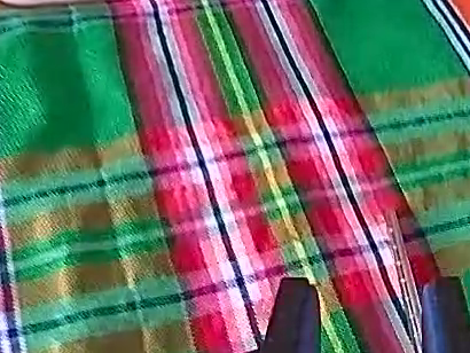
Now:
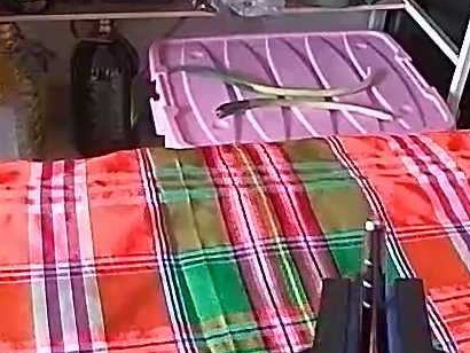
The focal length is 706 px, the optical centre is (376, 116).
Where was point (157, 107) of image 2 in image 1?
out of view
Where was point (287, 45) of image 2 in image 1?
out of view
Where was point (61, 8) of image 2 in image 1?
out of view
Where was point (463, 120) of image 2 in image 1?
out of view
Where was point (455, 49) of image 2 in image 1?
out of view
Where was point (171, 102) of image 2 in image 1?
out of view
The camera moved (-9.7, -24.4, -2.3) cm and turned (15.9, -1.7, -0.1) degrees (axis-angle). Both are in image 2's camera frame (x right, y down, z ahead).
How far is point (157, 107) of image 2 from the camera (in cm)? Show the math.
In image 1: out of view, so can't triangulate
Depth ~ 125.6 cm
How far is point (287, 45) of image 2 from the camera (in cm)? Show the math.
In image 1: out of view, so can't triangulate
Depth ~ 146.4 cm
